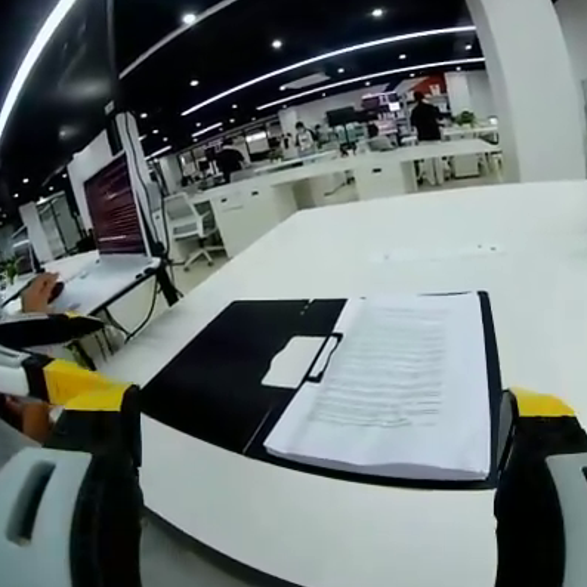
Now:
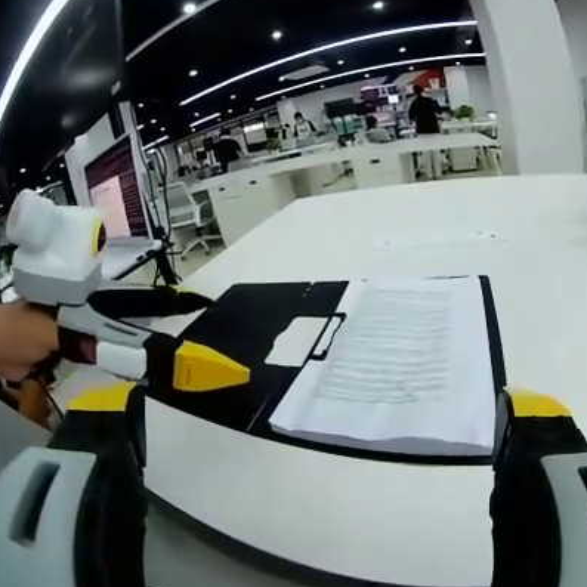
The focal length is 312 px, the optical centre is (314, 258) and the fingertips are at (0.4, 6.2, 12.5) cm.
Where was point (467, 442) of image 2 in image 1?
[461, 468]
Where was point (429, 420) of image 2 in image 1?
[422, 445]
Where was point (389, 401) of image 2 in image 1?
[382, 425]
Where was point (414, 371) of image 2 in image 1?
[409, 394]
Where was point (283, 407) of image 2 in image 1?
[278, 429]
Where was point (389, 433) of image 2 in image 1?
[383, 458]
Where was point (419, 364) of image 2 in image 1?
[413, 387]
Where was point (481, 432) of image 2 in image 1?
[474, 460]
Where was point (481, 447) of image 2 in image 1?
[475, 473]
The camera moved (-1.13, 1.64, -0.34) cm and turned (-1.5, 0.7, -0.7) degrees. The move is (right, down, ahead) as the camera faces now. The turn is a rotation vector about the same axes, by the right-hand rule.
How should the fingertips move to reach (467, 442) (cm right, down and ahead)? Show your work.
Same point in image 1: (461, 468)
Lens distortion: too large to triangulate
Estimated depth ≈ 20.2 cm
Right of the camera ≈ 12.6 cm
Down from the camera ≈ 15.1 cm
Offset = (right, down, depth) - fingertips = (12.6, 15.1, 20.2) - (0.4, 6.2, 12.5) = (12.2, 8.9, 7.7) cm
Between the fingers? no
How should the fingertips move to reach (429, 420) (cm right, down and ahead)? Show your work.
Same point in image 1: (422, 445)
Lens distortion: too large to triangulate
Estimated depth ≈ 23.7 cm
Right of the camera ≈ 10.2 cm
Down from the camera ≈ 14.4 cm
Offset = (right, down, depth) - fingertips = (10.2, 14.4, 23.7) - (0.4, 6.2, 12.5) = (9.8, 8.2, 11.2) cm
Between the fingers? no
